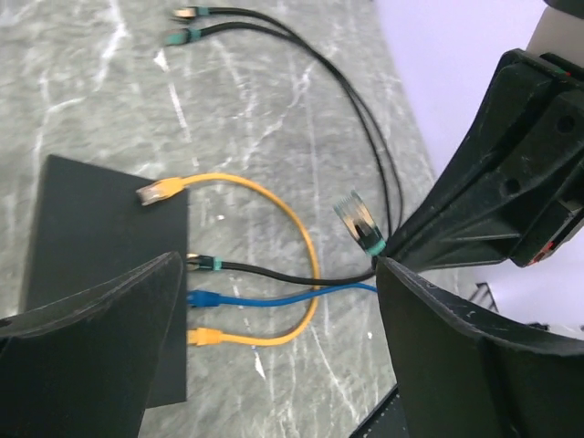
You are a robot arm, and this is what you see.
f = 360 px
(1) How far back from the lens is pixel [199, 371]? Report lengths in cm. Round it. Say it as you would aloud.
Solution: Twenty-eight centimetres
(2) How far is pixel [27, 270] to pixel [41, 311]? Report lengths in cm. Round it. Say it as you would aloud.
Solution: Fifteen centimetres
(3) Compute the depth of pixel [192, 322] in camera coordinates. Report lengths in cm. Round it. Say it as you would aloud.
Solution: Twenty-nine centimetres
(4) is pixel [27, 270] nearer to camera compared to pixel [366, 50]
Return a boolean.
Solution: True
(5) Let me know whether pixel [490, 102] is farther from the camera than 30 centimetres. Return a boolean.
Solution: False
